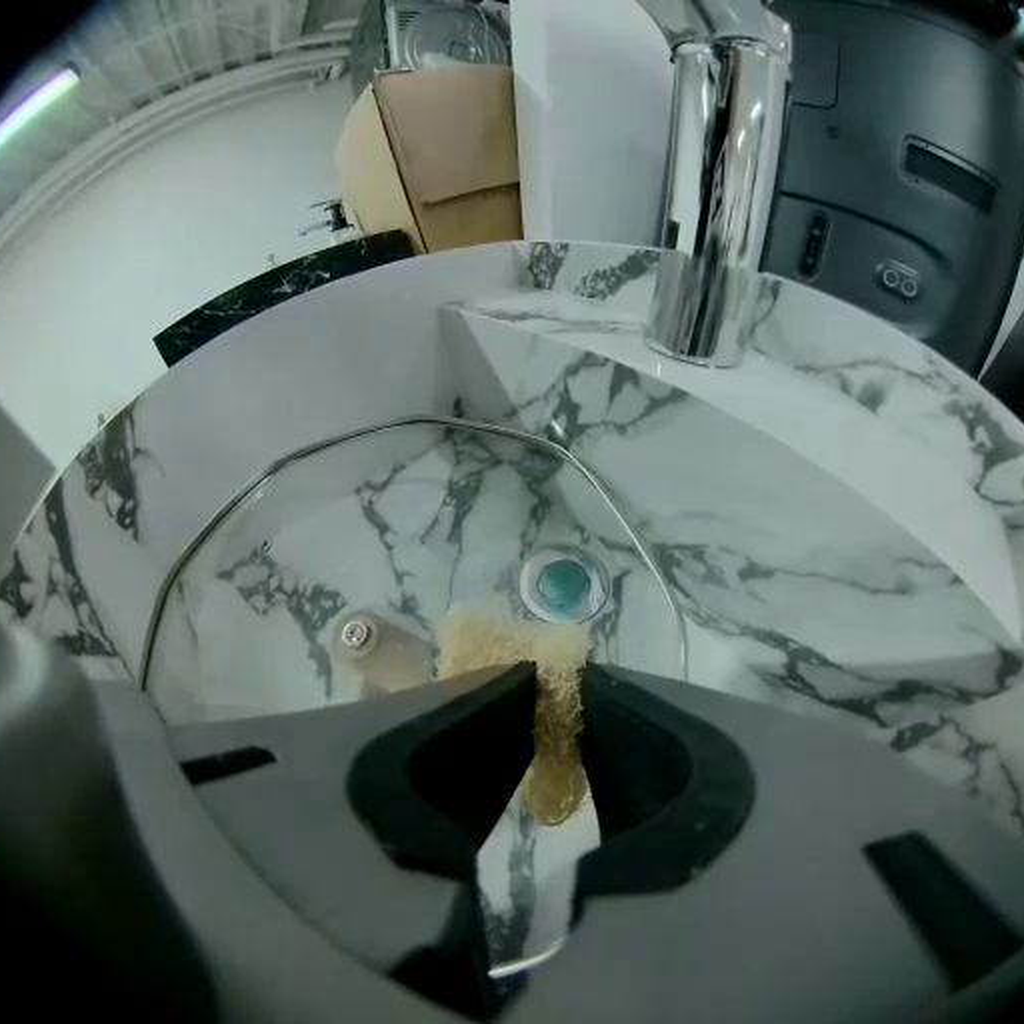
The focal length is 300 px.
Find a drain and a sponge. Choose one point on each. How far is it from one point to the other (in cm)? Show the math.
Drain: at (561, 581), depth ~ 19.6 cm
Sponge: at (477, 639), depth ~ 10.9 cm
Offset in the image plane ~ 3.4 cm
Depth offset = 19.6 - 10.9 = 8.7 cm
Straight-line distance = sqrt(offset in the image plane**2 + depth offset**2) = sqrt(3.4**2 + 8.7**2) = 9.3 cm
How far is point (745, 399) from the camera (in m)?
0.10
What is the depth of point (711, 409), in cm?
9.8
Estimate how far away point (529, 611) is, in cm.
18.2
